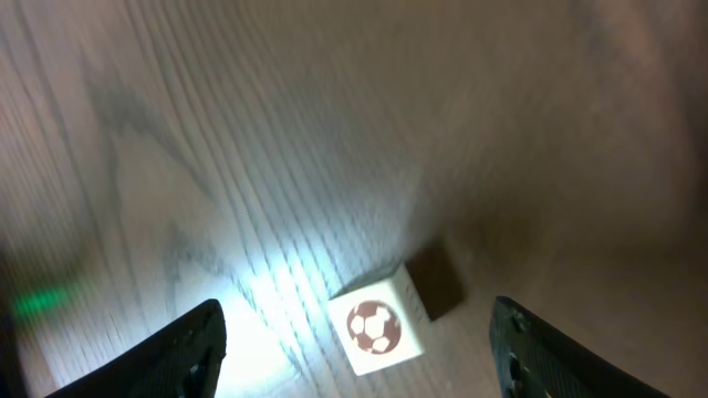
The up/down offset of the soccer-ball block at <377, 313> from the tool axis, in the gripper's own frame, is 0.023 m down.
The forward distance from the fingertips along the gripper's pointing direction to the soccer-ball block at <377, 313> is 0.032 m.
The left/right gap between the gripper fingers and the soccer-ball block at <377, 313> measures 0.010 m right.
